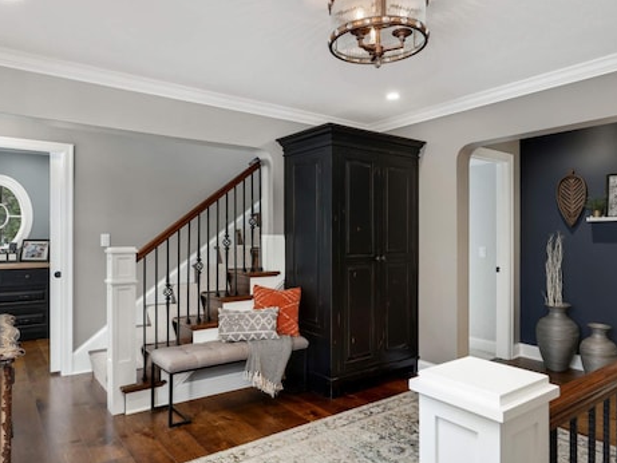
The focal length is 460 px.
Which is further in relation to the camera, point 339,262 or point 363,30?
point 339,262

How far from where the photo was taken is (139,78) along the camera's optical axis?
10.9 feet

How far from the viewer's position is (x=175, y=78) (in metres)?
3.34

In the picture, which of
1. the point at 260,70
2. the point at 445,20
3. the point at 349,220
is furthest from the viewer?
the point at 349,220

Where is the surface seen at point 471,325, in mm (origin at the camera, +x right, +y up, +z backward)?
(1895, -1098, -5321)

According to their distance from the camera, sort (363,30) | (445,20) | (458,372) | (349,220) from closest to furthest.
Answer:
(458,372)
(363,30)
(445,20)
(349,220)

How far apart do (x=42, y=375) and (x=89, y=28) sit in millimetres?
3224

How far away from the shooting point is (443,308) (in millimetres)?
4128

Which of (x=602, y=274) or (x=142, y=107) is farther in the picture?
(x=602, y=274)

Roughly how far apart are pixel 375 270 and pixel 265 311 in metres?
1.04

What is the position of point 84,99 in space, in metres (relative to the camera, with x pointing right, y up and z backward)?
(-1.55, 0.91, -3.17)

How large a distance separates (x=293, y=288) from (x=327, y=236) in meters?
0.63

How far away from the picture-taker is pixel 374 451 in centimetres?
274

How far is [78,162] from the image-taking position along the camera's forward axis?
14.2 feet

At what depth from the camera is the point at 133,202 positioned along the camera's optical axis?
4.70 meters

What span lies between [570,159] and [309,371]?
3.27 meters

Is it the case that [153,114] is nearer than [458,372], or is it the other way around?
[458,372]

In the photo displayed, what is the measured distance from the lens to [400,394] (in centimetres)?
375

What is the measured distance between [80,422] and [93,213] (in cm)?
202

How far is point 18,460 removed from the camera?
8.60ft

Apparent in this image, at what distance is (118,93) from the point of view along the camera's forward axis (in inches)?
130

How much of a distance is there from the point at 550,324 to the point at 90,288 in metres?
4.40

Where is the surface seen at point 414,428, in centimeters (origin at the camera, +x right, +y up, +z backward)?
(71, -133, -306)
